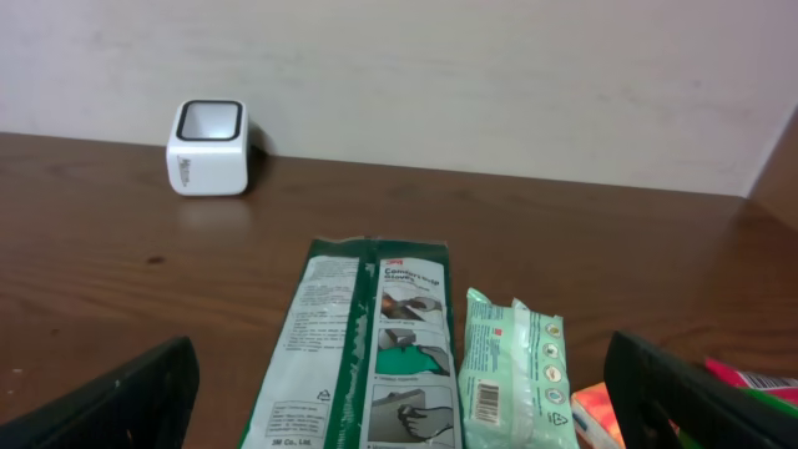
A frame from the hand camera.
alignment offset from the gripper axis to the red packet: Right by 25.1 cm, down by 14.8 cm
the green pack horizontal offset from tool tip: Left by 2.4 cm
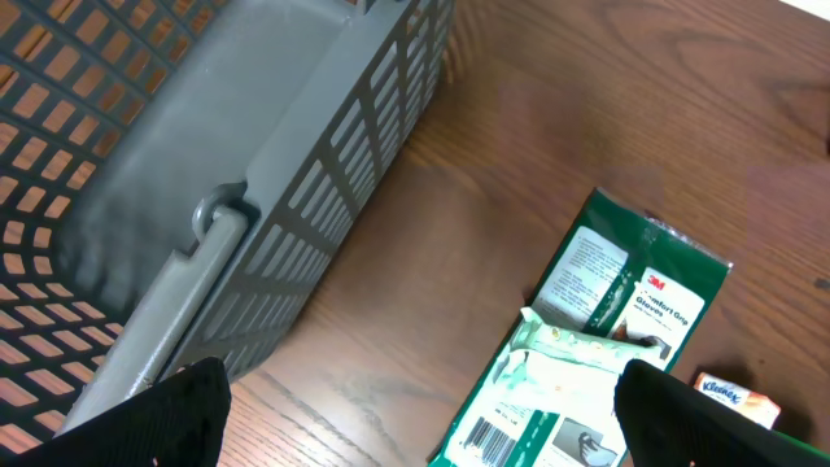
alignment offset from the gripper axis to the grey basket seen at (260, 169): Left by 5.2 cm, up by 3.0 cm
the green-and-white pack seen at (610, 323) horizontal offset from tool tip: Right by 17.1 cm
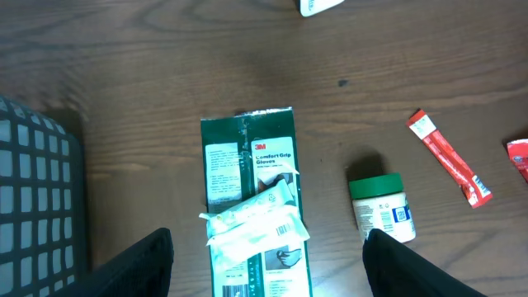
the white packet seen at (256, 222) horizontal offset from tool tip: Left by 1.2 cm
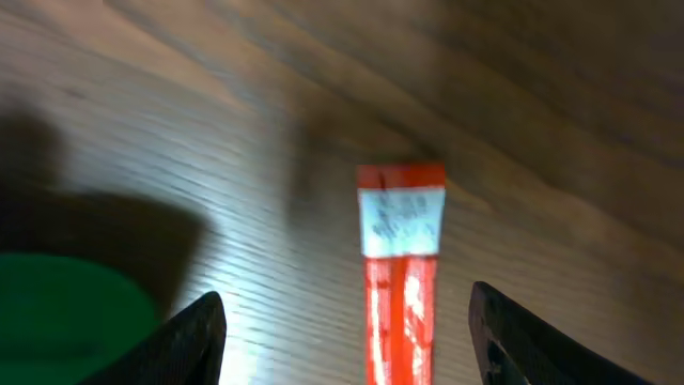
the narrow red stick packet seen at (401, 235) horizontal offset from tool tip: Right by 2.4 cm
